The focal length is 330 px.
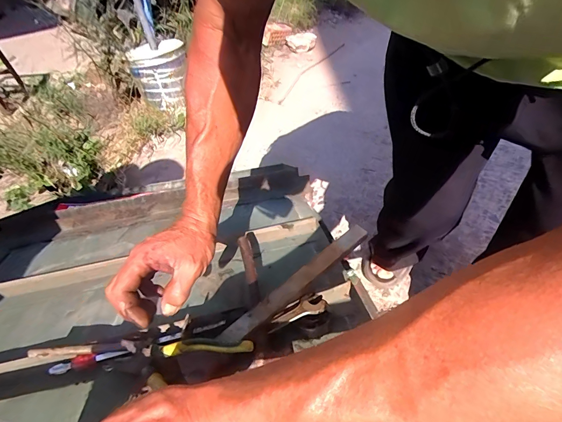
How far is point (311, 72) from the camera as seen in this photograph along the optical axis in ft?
7.242

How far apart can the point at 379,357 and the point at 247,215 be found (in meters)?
0.676

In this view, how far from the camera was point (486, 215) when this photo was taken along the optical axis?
113.8 centimetres

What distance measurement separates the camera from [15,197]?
1.373m

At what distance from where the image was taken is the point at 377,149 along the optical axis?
1.460 m

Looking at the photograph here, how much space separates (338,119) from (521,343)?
1.652 meters

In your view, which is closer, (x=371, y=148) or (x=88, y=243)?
(x=88, y=243)

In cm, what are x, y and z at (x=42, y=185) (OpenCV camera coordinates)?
(-104.9, -11.3, 146.9)

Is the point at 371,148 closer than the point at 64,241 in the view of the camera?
No

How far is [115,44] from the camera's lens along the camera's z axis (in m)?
1.874

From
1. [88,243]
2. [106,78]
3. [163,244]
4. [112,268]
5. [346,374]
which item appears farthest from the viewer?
[106,78]

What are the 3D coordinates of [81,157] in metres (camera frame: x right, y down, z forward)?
(-0.893, -0.237, 1.490)

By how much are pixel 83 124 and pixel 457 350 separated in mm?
1939

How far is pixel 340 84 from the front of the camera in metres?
2.114

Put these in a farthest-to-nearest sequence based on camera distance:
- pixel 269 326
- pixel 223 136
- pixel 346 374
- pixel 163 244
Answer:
pixel 269 326
pixel 223 136
pixel 163 244
pixel 346 374

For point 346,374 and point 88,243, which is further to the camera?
point 88,243

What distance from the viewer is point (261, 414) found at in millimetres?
178

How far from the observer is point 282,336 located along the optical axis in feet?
1.554

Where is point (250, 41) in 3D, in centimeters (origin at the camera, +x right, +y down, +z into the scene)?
(-3.6, -19.8, 39.0)

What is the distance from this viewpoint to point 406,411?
5.52 inches

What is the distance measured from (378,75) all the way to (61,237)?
1.789 meters

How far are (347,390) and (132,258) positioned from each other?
0.881ft

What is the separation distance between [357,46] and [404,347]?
242.1 centimetres
